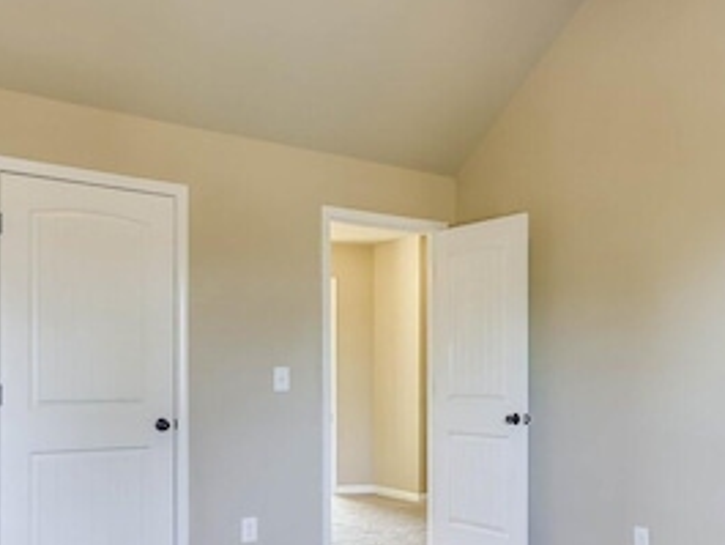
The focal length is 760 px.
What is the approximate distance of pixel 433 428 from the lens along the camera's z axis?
468 centimetres

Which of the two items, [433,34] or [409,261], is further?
[409,261]

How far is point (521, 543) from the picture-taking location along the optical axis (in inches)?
156

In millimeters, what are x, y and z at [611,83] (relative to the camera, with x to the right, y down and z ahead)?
(1295, -970, 3893)

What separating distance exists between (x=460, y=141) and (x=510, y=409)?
1681 millimetres

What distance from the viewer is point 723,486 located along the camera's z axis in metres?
3.03

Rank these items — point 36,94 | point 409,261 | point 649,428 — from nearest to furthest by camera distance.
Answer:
1. point 649,428
2. point 36,94
3. point 409,261

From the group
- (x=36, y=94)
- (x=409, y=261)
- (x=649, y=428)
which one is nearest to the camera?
(x=649, y=428)

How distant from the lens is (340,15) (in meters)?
3.93

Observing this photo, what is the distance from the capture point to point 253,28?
392 centimetres

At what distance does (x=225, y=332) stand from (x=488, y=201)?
170 cm

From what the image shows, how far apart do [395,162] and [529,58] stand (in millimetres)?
1009

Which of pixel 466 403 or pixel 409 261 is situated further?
pixel 409 261

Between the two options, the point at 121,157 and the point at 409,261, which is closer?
the point at 121,157

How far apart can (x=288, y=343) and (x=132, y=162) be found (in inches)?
45.6

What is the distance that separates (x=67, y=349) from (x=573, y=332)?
245cm

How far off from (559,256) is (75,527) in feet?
9.01

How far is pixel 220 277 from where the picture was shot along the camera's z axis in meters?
4.32

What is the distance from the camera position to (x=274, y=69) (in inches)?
163

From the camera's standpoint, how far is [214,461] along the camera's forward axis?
4.19 meters

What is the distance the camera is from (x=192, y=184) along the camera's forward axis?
14.2 ft

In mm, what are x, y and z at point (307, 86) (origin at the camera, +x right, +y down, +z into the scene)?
(-219, -919, 4242)

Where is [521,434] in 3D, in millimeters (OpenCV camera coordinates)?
(877, 891, 4051)
